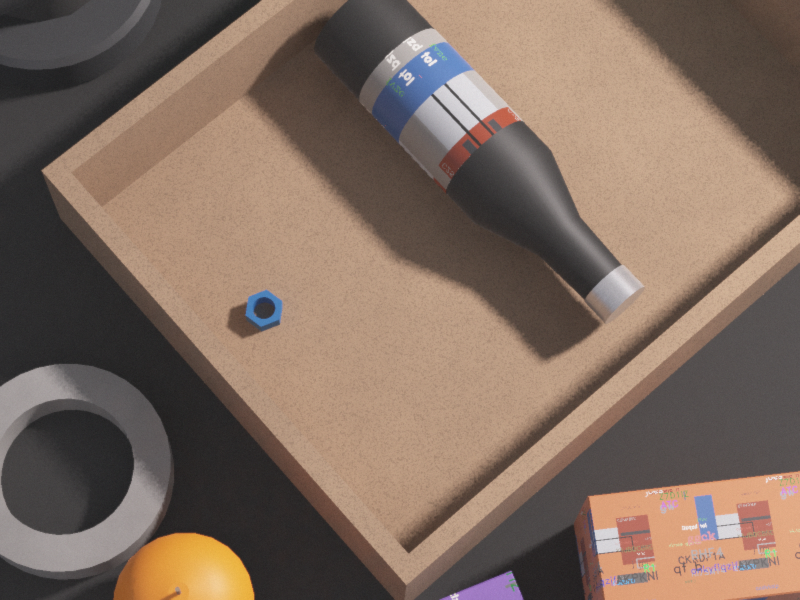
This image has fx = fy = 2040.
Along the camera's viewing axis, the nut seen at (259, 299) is 115.5 cm out.
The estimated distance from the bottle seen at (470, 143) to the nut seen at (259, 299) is 14.9 cm.
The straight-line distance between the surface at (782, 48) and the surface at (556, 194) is 18.4 cm.
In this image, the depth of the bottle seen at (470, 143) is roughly 113.2 cm.
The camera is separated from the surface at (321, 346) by 115.6 cm.
